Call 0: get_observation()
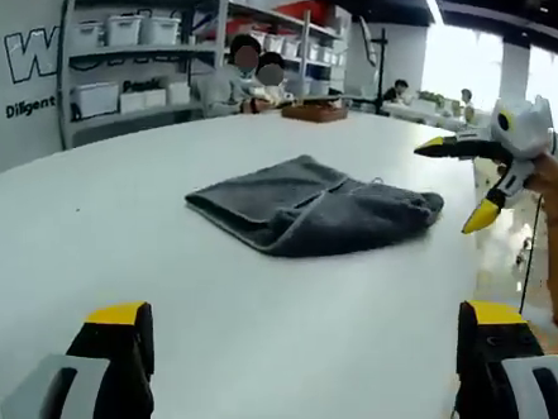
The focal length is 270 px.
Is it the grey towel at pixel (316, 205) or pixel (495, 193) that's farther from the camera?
the grey towel at pixel (316, 205)
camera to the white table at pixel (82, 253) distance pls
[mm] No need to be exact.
around 309 millimeters
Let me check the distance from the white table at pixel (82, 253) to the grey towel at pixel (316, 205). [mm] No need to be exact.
around 355 millimeters
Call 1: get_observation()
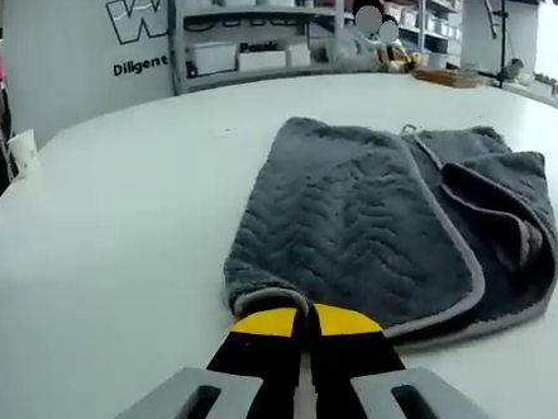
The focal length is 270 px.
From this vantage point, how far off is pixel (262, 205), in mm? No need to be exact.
around 212 millimeters
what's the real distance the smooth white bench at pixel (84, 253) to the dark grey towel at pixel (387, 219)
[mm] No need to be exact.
around 259 millimeters
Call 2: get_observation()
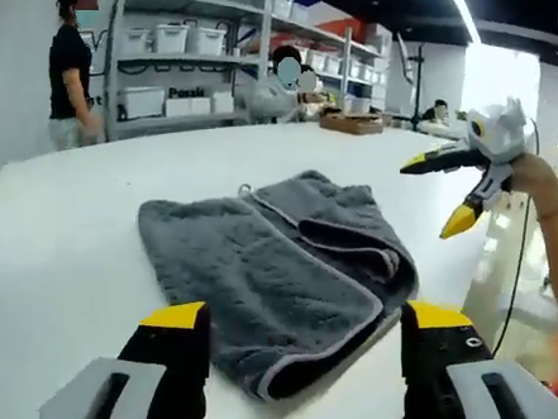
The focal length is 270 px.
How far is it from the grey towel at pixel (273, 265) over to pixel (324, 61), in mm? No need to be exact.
around 3507 millimeters
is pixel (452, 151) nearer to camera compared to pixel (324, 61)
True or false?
true
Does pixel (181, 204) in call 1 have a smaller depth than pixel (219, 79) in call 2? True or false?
true
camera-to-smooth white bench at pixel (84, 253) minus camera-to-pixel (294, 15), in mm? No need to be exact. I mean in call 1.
around -2052 millimeters
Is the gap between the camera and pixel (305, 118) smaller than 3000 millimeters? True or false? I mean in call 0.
true
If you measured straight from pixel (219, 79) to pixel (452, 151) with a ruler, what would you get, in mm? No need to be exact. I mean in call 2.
around 3046 millimeters
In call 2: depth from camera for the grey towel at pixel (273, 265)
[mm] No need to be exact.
around 281 millimeters
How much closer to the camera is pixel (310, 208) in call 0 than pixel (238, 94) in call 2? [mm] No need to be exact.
2571 millimeters
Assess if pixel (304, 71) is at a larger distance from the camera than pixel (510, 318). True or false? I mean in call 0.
true
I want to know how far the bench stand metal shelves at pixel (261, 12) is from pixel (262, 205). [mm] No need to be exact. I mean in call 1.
around 2236 millimeters
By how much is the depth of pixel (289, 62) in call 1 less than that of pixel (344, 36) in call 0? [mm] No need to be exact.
1799 millimeters
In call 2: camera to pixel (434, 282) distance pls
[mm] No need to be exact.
around 267 millimeters
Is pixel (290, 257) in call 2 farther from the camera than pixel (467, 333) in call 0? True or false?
true
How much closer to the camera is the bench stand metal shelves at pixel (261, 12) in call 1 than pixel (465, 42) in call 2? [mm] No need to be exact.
1948 millimeters
